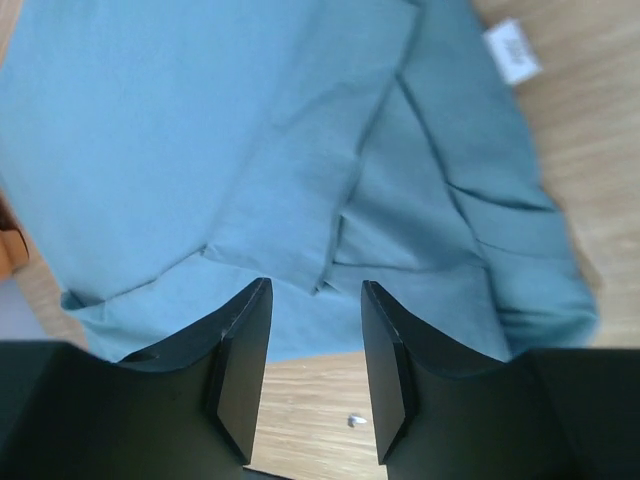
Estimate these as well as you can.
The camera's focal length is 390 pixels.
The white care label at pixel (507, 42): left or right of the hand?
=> right
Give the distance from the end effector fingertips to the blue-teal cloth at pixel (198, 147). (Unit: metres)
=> 0.197 m
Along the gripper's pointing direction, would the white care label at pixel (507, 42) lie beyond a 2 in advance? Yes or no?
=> yes
